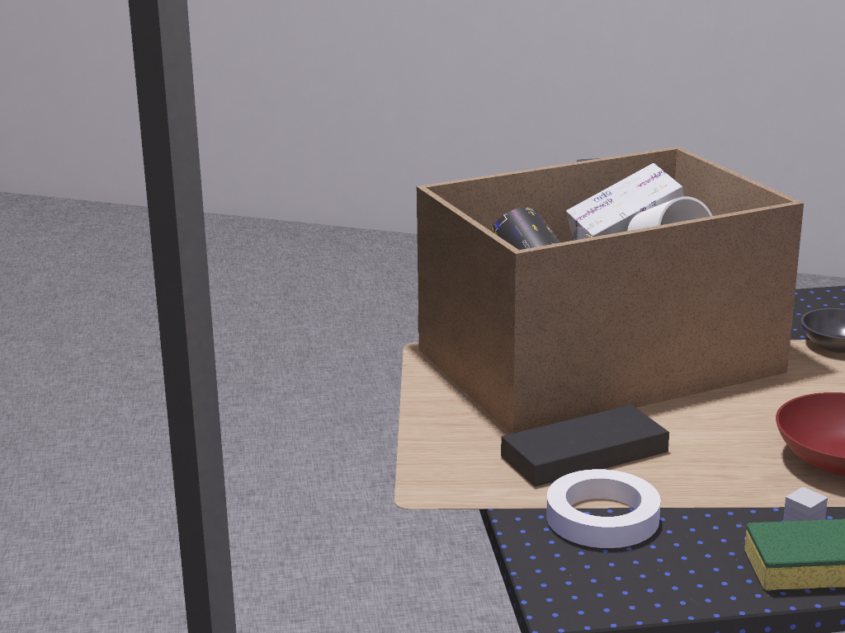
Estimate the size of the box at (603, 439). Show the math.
Real size ~ 17.6 cm
Opposite edges: (509, 463), (661, 426)
Apparent size = sqrt((661 - 509)**2 + (463 - 426)**2) = 156 px
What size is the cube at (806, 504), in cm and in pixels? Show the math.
Real size ~ 4.0 cm
Opposite edges: (785, 504), (826, 504)
Apparent size = 826 - 785 = 41 px
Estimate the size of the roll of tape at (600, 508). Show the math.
Real size ~ 11.0 cm
Opposite edges: (547, 505), (659, 512)
Apparent size = sqrt((659 - 547)**2 + (512 - 505)**2) = 112 px
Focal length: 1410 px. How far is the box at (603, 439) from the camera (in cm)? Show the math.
Distance from the camera = focal length * real size / apparent size = 1410 * 17.6 / 156 = 159.1 cm
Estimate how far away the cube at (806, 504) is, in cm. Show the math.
Distance from the camera = focal length * real size / apparent size = 1410 * 4.0 / 41 = 137.6 cm
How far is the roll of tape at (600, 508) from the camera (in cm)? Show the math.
Distance from the camera = focal length * real size / apparent size = 1410 * 11.0 / 112 = 138.5 cm
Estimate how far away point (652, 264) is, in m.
1.591
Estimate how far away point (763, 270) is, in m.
1.663
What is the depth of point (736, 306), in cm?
166.5
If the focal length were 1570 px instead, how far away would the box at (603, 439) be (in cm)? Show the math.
Distance from the camera = focal length * real size / apparent size = 1570 * 17.6 / 156 = 177.1 cm
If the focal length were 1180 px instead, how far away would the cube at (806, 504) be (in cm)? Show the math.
Distance from the camera = focal length * real size / apparent size = 1180 * 4.0 / 41 = 115.1 cm
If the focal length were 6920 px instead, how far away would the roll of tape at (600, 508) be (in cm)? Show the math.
Distance from the camera = focal length * real size / apparent size = 6920 * 11.0 / 112 = 679.6 cm
